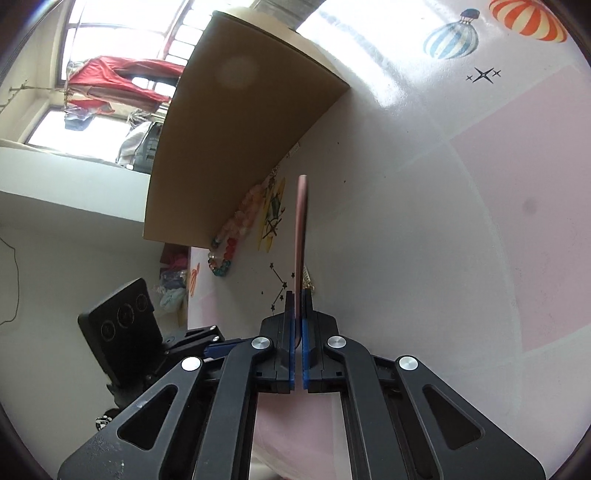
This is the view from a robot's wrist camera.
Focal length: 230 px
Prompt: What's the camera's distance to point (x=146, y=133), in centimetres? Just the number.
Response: 132.0

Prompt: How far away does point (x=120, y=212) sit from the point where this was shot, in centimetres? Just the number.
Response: 74.1

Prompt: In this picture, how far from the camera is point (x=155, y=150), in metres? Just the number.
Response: 1.000

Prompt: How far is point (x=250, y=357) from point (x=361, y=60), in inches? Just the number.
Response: 8.1

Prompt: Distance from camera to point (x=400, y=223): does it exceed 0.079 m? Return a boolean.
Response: true

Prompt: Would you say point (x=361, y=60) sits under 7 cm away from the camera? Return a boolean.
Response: false

